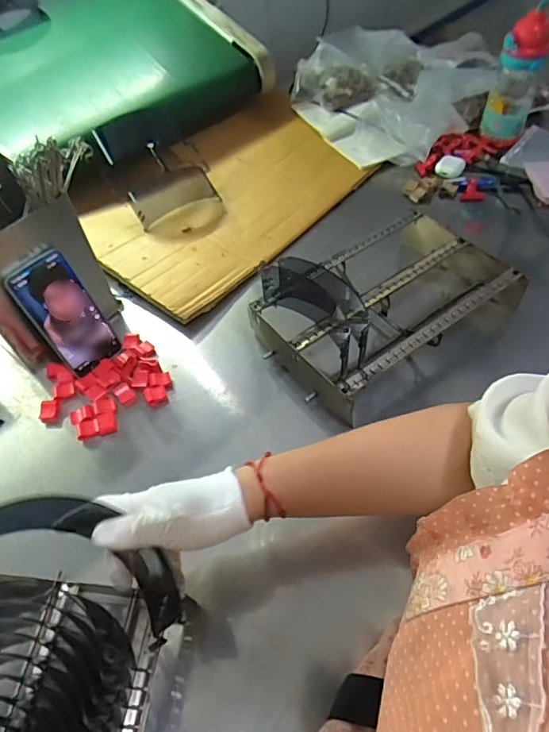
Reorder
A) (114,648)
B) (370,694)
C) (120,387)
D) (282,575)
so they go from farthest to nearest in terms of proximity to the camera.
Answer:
(120,387) → (282,575) → (114,648) → (370,694)

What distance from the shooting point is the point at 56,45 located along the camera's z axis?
84.8 centimetres

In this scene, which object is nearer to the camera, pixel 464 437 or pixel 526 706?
pixel 526 706

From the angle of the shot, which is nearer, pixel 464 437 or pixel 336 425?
pixel 464 437

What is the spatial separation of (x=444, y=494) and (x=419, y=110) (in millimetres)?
780

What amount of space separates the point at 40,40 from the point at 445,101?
74.3cm

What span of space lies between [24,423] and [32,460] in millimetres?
58

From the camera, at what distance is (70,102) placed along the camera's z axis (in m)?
0.792

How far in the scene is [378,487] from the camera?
39.6 cm

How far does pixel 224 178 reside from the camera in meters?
0.851

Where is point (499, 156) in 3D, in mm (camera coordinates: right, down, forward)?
(425, -395, 912)

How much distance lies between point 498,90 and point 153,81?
0.610m

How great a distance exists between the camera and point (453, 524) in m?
0.283

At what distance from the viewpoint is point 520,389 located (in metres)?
0.382

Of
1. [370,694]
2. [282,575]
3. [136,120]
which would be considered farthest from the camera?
[136,120]

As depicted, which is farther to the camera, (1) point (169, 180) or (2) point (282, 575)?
(1) point (169, 180)

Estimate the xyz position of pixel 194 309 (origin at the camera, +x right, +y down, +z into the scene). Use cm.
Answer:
(-11.4, -8.1, 69.0)

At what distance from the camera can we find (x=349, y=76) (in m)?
0.975

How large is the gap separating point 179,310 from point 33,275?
19.4 centimetres

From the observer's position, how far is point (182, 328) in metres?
0.673

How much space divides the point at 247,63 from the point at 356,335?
0.602 metres

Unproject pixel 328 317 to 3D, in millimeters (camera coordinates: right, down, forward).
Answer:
(69, -62, 612)

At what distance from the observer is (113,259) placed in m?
0.737
